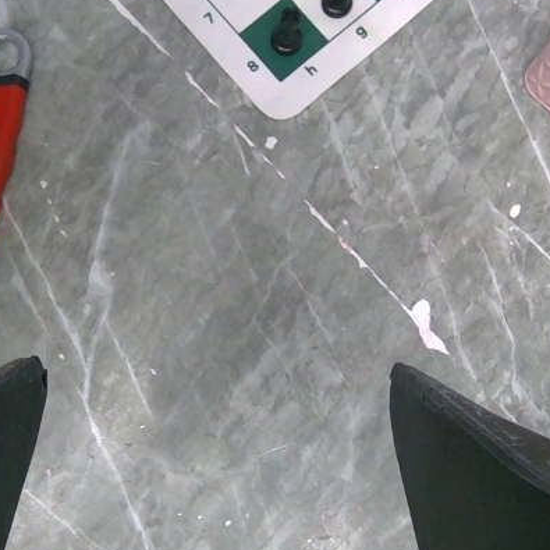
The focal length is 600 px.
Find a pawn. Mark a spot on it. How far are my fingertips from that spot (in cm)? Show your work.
Where the fingertips would meet: at (214, 376), depth: about 14.9 cm
Pawn: at (287, 34), depth: about 33.7 cm
Forward = object depth - fingertip depth = 33.7 - 14.9 = 18.8 cm
Right of the fingertips: about 3.3 cm
Down from the fingertips: about -17.0 cm
Distance = sqrt(forward^2 + right^2 + down^2) = sqrt(18.8^2 + 3.3^2 + (-17.0)^2) = 25.6 cm
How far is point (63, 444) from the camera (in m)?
0.321
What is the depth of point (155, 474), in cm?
32.1
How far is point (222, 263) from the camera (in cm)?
33.1
